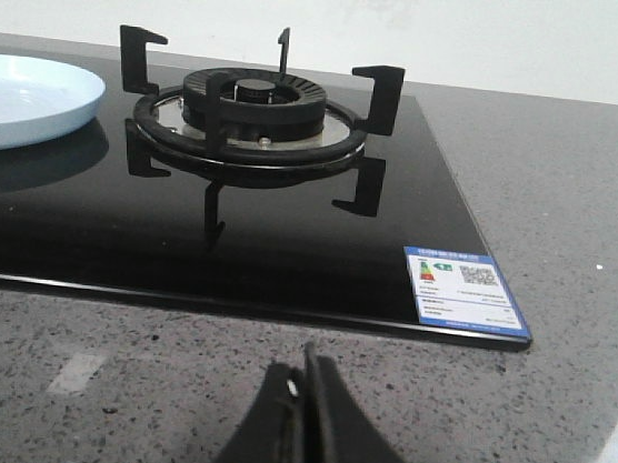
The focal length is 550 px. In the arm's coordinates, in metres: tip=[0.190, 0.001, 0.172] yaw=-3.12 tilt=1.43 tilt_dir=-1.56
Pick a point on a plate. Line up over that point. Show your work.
Plate: pixel (0, 100)
Going straight down, the gripper lands: below the picture
Gap right in the picture ≈ -0.222 m
Gap up in the picture ≈ 0.331 m
Picture right, in the arm's axes = (cos(yaw), sin(yaw)) = (cos(-3.12), sin(-3.12)) = (-1.000, -0.022)
Picture up, in the arm's axes = (-sin(yaw), cos(yaw)) = (0.022, -1.000)
Move = gap right · picture right + gap up · picture up = -0.222 · (-1.000, -0.022) + 0.331 · (0.022, -1.000) = (0.229, -0.326) m
Target = tip + move = (0.190, 0.001) + (0.229, -0.326) = (0.419, -0.325) m
Length of the move = √(0.229² + (-0.326)²) = 0.398 m
Already lined up (within 0.02 m)? 0.398 ≥ 0.02, so no
